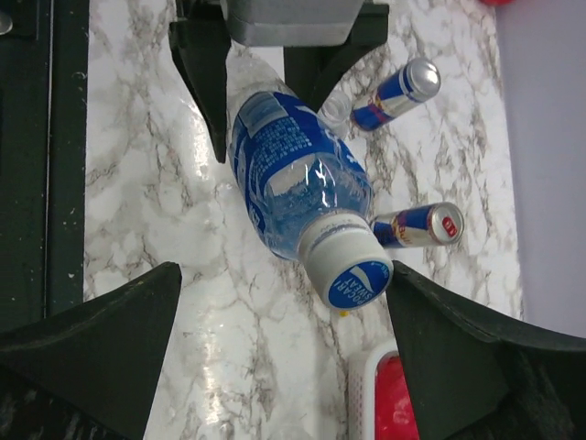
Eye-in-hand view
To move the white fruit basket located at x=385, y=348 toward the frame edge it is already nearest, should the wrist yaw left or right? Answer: Left.
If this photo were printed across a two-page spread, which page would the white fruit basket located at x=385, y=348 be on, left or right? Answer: Right.
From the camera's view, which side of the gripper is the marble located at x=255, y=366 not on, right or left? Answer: Right.
